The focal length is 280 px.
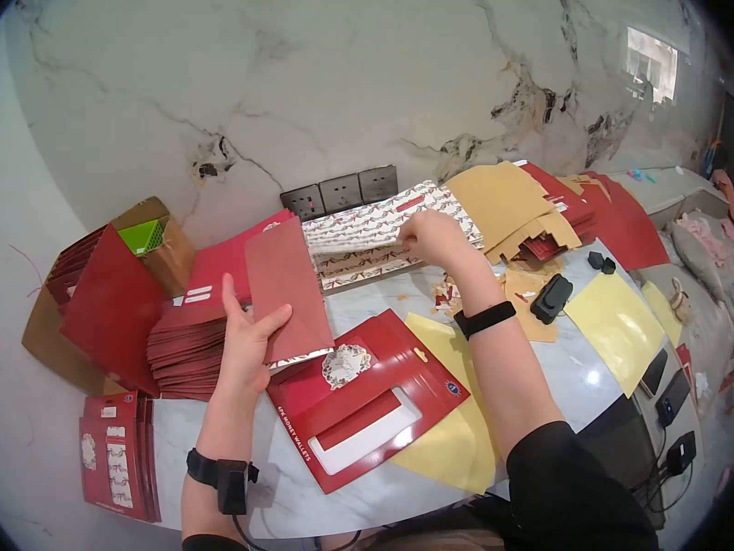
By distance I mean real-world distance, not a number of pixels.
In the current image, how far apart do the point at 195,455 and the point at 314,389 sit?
0.624 ft

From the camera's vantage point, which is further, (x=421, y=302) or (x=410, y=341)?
(x=421, y=302)

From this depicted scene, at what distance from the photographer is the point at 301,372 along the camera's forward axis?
385 millimetres

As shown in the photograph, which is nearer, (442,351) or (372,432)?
(372,432)

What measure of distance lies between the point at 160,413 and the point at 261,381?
261mm

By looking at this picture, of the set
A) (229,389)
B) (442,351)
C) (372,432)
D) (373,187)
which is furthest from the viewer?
(373,187)

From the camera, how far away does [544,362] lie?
1.187ft

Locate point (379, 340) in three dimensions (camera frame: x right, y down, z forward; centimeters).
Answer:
(1.9, 9.6, 41.2)

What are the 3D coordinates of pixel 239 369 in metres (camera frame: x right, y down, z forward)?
(-0.138, 0.104, 0.275)

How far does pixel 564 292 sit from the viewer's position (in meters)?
0.414

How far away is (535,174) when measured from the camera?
585 millimetres

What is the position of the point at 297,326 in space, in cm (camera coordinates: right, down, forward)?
(-8.5, 6.3, 33.6)

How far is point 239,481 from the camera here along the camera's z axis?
205 mm

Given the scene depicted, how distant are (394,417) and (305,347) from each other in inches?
6.08

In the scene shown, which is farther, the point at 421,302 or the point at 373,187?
the point at 373,187

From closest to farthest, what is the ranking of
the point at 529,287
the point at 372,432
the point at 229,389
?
the point at 229,389 → the point at 372,432 → the point at 529,287

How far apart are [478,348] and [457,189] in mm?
405

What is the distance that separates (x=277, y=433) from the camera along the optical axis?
34.3cm

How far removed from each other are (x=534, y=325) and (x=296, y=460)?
41.4 centimetres

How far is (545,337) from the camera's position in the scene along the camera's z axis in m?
0.386

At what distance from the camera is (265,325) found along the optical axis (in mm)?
310

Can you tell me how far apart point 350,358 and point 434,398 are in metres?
0.132

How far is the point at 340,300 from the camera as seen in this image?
483mm
